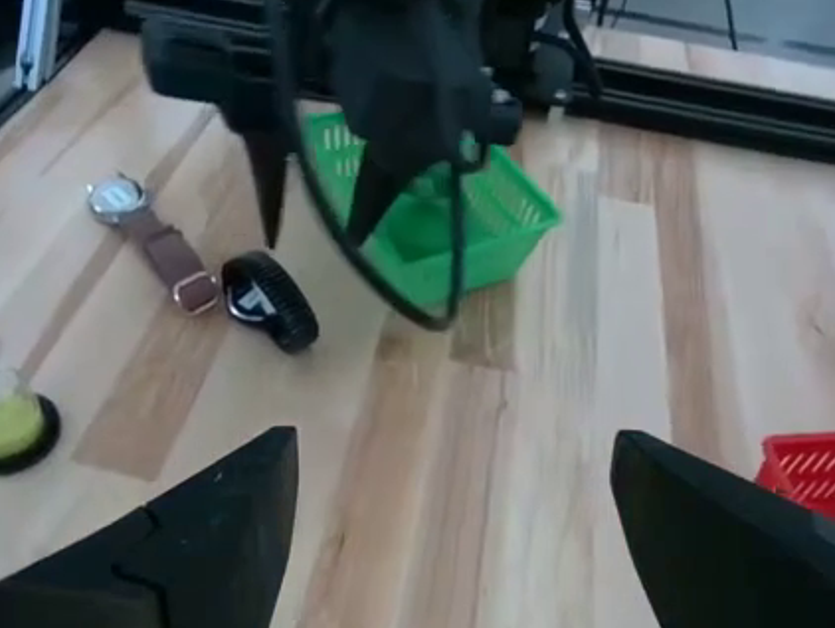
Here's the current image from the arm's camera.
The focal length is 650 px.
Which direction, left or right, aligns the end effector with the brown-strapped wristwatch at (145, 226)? left
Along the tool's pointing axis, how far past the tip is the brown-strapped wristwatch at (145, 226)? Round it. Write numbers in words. thirty-two centimetres
